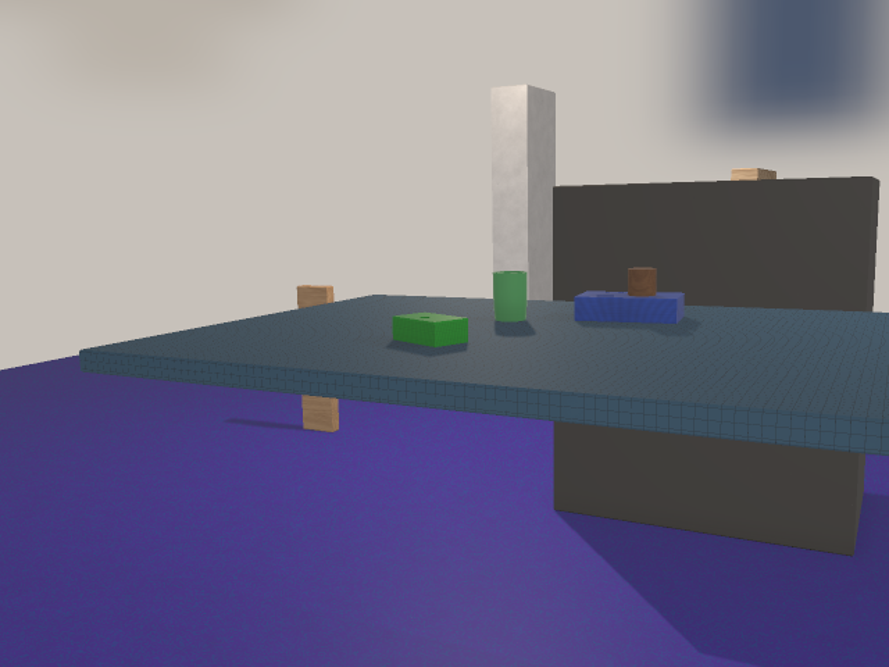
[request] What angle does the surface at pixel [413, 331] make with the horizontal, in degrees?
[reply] 90
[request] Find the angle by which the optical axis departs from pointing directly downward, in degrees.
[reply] 81
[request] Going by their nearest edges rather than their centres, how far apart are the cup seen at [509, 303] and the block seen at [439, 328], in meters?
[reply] 0.164
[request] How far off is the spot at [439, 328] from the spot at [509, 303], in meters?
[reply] 0.238
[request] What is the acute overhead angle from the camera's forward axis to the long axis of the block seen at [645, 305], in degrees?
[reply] 67
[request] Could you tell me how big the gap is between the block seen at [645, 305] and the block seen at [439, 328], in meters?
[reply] 0.243
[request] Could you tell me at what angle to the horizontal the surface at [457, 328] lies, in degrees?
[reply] 90
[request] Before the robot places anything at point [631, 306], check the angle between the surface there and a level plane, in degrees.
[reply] 90
